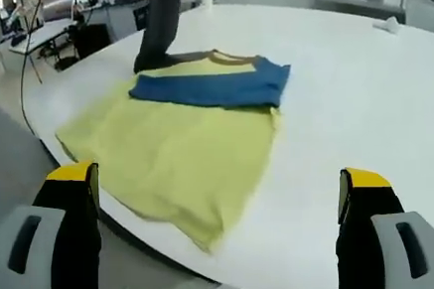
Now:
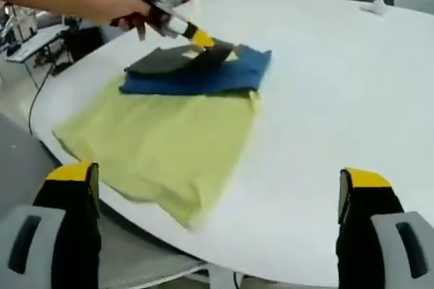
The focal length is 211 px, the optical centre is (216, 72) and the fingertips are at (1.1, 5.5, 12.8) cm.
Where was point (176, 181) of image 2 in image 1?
[194, 200]
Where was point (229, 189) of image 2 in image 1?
[251, 210]
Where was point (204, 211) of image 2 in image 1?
[225, 235]
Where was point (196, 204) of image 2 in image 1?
[218, 228]
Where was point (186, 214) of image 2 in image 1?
[206, 238]
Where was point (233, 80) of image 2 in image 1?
[252, 94]
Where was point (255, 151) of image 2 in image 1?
[277, 171]
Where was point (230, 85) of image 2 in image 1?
[249, 99]
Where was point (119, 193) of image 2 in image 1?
[130, 209]
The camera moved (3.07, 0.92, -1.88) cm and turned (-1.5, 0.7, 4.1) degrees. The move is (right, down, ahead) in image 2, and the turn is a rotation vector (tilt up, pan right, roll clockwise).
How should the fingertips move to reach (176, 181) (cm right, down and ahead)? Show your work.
Same point in image 1: (194, 200)
Lens distortion: too large to triangulate
Estimated depth ≈ 22.5 cm
Right of the camera ≈ -4.8 cm
Down from the camera ≈ 13.0 cm
Offset = (right, down, depth) - fingertips = (-4.8, 13.0, 22.5) - (1.1, 5.5, 12.8) = (-5.9, 7.5, 9.7) cm
Between the fingers? no
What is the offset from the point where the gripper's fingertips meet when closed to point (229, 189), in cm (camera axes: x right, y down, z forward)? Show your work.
Same point in image 1: (251, 210)
Lens distortion: too large to triangulate
Estimated depth ≈ 21.2 cm
Right of the camera ≈ 1.6 cm
Down from the camera ≈ 13.2 cm
Offset = (right, down, depth) - fingertips = (1.6, 13.2, 21.2) - (1.1, 5.5, 12.8) = (0.5, 7.7, 8.4) cm
Between the fingers? no
